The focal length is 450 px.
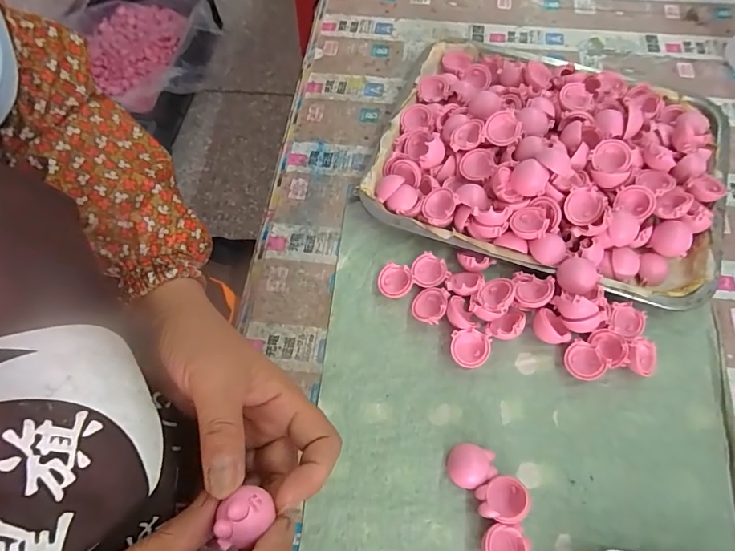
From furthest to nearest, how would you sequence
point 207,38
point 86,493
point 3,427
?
point 207,38 → point 86,493 → point 3,427

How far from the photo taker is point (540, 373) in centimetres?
33.5

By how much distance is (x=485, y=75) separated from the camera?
18.06 inches

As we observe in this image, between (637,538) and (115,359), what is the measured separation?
1.109ft

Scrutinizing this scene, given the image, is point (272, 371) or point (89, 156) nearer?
point (272, 371)

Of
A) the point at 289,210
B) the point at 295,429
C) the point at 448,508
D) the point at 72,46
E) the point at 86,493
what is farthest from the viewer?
the point at 289,210

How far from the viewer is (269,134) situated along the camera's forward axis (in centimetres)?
149.9

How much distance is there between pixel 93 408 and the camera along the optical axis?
0.700ft

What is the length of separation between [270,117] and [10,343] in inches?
57.84

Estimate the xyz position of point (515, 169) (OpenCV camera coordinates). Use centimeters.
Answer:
(12.1, -8.5, 36.3)

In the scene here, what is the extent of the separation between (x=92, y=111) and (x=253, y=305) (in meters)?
0.177

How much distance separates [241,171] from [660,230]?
1268 mm

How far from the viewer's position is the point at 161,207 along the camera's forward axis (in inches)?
11.74

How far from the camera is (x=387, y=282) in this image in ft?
1.208

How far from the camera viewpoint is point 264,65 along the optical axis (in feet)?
5.416

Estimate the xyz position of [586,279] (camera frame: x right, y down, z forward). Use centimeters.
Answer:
(16.7, 0.3, 33.2)

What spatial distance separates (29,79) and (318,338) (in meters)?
0.255

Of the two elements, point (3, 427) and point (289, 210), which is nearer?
point (3, 427)

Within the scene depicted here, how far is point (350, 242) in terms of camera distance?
0.393m

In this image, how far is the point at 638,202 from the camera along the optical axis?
0.355 m

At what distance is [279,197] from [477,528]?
32.1 cm

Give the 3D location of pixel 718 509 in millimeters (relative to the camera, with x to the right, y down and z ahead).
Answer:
(239, 159, 283)

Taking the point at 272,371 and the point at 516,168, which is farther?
the point at 516,168
